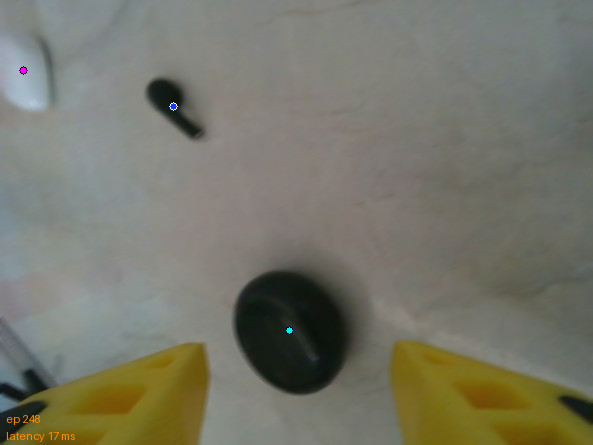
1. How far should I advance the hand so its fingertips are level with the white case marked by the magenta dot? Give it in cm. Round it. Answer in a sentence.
The along-axis distance from the fingertips to the white case marked by the magenta dot works out to 17 centimeters.
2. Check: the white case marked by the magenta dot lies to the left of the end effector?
Yep
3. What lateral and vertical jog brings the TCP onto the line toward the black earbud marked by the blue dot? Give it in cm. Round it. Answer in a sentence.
To point right at the black earbud marked by the blue dot, I need to shift 5 centimeters to the left and 5 centimeters up.
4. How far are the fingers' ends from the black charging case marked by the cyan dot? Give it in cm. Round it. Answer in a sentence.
The black charging case marked by the cyan dot sits 4 centimeters from the gripper's fingertips.
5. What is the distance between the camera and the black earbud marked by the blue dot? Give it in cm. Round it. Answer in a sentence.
The distance from the camera to the black earbud marked by the blue dot comes out to 16 centimeters.
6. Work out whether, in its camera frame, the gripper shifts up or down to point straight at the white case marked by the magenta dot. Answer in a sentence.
Aiming the end effector at the white case marked by the magenta dot requires, in the camera image, a move up.
